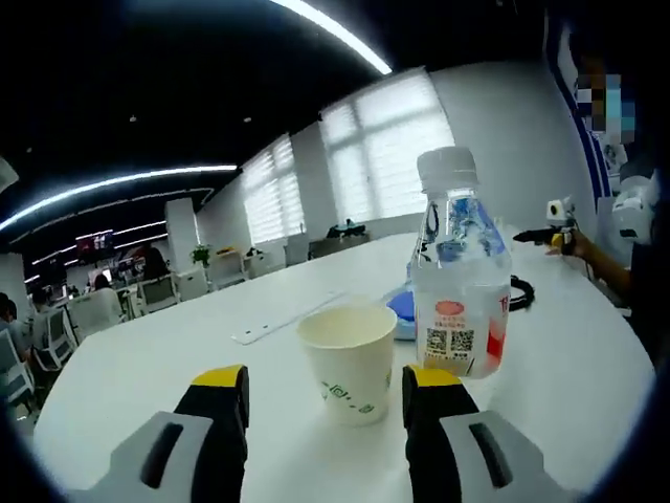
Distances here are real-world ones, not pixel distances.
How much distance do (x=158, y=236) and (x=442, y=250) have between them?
6211 millimetres

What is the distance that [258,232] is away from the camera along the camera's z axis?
4105 mm

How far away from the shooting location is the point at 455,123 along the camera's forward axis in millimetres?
1705

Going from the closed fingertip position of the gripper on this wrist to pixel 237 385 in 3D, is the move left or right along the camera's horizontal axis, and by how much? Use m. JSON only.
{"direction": "left", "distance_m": 0.038}

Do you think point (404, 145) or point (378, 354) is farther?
point (404, 145)

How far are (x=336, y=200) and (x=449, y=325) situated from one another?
292.6 centimetres

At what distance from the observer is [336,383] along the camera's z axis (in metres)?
0.13

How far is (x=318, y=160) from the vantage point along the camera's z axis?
9.406 ft

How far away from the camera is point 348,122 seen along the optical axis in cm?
246.8

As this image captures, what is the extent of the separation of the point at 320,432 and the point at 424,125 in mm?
2672

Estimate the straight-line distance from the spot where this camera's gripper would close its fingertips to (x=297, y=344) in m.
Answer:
0.20

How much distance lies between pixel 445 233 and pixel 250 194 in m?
4.47

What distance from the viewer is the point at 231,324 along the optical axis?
43.6 centimetres

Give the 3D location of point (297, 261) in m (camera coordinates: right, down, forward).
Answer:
(-0.416, -0.053, 2.850)

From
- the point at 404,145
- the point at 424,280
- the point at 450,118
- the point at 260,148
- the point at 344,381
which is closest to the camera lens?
the point at 424,280

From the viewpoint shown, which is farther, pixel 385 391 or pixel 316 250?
pixel 316 250

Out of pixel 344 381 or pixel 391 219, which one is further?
pixel 391 219

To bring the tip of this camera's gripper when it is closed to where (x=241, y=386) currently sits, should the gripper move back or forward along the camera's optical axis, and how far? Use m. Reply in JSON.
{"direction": "back", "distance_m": 0.042}

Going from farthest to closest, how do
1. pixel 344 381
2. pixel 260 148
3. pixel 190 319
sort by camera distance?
pixel 260 148
pixel 190 319
pixel 344 381

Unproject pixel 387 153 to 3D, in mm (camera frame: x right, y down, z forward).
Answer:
(674, -1306, 2293)

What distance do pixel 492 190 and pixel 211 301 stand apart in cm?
242.9

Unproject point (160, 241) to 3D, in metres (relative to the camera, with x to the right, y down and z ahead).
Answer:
(-4.357, -0.618, 4.465)

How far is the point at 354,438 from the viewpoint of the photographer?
0.13 m

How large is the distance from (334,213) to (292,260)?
33.08 inches

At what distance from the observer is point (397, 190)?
92.66 inches

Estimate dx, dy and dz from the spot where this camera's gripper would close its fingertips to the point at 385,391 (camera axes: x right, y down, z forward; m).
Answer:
(0.043, 0.042, 0.016)

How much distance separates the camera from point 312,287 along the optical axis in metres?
0.63
